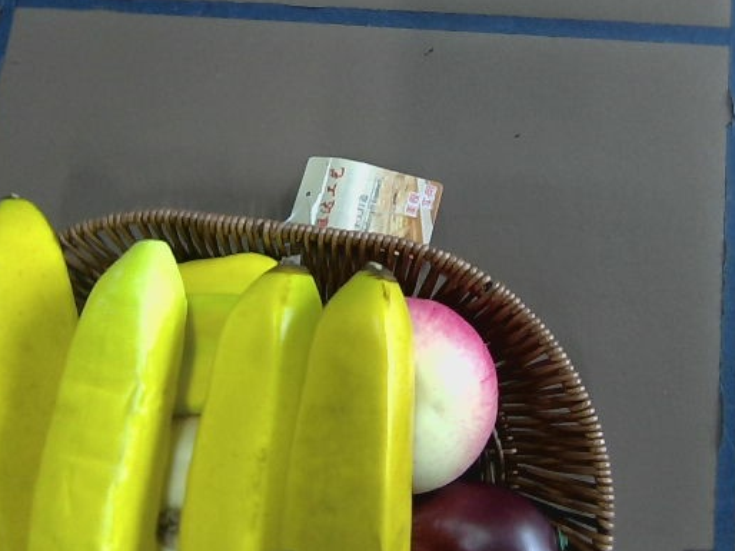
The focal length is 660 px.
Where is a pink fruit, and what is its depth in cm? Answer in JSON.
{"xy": [455, 368], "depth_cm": 25.1}
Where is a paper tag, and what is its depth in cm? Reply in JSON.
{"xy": [343, 193], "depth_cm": 33.2}
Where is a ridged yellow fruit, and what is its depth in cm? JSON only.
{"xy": [109, 440], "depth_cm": 22.2}
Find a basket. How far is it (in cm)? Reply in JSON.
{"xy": [544, 454], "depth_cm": 29.5}
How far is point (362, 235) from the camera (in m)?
0.294
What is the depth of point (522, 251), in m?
0.332
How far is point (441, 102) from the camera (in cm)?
34.7
